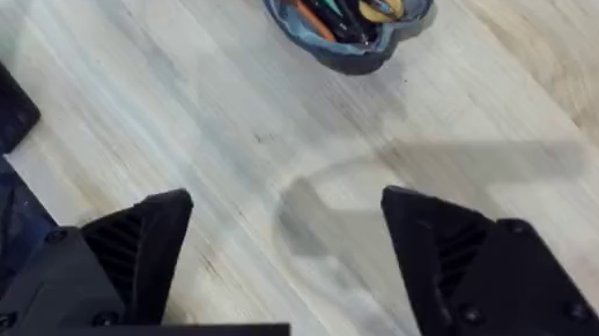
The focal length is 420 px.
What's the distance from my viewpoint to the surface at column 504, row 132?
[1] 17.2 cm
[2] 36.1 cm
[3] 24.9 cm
2
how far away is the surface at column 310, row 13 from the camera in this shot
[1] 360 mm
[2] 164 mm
1
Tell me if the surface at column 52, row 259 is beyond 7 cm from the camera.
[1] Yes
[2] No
1
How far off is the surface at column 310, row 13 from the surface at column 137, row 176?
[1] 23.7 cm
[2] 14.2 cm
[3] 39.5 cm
1
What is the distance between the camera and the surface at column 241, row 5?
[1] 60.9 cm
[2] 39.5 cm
2
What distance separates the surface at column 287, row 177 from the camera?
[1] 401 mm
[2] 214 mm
1
